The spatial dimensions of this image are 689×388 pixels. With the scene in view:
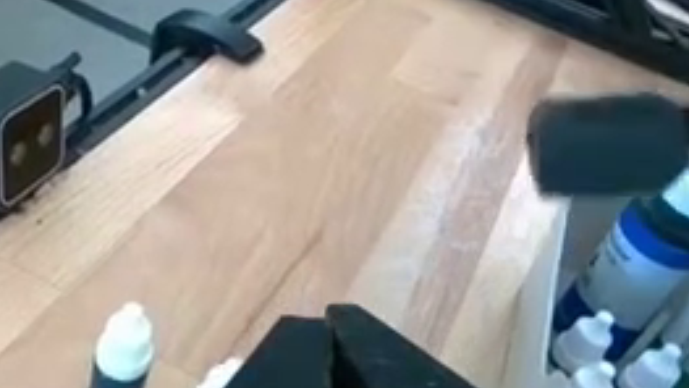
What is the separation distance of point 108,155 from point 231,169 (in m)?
0.060

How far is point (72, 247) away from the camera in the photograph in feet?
1.112

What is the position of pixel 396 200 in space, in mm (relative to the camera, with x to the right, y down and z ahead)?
(24, 3, 433)

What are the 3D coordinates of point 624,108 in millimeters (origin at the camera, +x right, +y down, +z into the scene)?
(69, -21, 223)

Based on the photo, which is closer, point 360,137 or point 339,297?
point 339,297

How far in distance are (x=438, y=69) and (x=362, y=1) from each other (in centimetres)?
8.8

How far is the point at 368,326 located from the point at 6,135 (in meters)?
0.257

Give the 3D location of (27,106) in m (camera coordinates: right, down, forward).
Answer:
(-0.126, -0.035, 0.324)

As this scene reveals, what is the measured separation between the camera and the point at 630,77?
63.5 cm

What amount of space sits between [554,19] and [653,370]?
1.281ft

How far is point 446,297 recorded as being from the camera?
1.271ft

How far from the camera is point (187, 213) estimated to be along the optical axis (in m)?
0.377

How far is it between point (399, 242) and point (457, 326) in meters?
0.053

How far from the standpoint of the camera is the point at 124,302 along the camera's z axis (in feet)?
1.067

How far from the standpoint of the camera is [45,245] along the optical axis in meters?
0.335

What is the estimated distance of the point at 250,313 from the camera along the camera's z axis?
34.2 centimetres

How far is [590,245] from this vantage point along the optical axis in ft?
1.265

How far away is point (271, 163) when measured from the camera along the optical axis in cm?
42.5

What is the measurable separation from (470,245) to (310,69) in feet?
0.514
